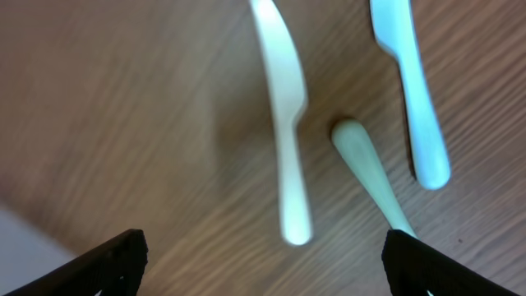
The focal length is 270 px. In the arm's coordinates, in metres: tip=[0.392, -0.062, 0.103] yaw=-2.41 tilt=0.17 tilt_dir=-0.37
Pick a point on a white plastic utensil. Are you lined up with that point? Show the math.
White plastic utensil: at (285, 80)
Spot straight below the gripper: (272, 155)
Offset right in the image ≈ 0.008 m
Offset up in the image ≈ 0.053 m
Image right, in the arm's axes = (cos(yaw), sin(yaw)) = (cos(-2.41), sin(-2.41)) = (-0.744, -0.668)
Image up, in the arm's axes = (-sin(yaw), cos(yaw)) = (0.668, -0.744)
Move = offset right * image right + offset up * image up = 0.008 * (-0.744, -0.668) + 0.053 * (0.668, -0.744) = (0.029, -0.045) m
New position = tip + move = (0.392, -0.062) + (0.029, -0.045) = (0.421, -0.107) m
Length of the move = sqrt(0.029^2 + (-0.045)^2) = 0.054 m
Lined up (within 0.02 m)? 0.054 >= 0.02, so no
